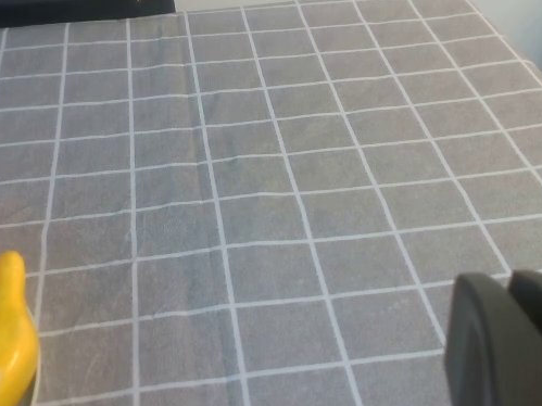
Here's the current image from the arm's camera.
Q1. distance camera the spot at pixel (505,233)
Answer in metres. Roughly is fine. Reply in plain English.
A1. 0.43m.

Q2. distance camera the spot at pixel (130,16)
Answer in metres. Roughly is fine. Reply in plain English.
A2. It's 0.65m away.

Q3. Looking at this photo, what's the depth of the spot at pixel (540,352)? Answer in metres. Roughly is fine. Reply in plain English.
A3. Around 0.09m.

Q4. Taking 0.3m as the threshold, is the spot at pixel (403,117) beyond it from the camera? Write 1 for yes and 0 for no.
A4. 1

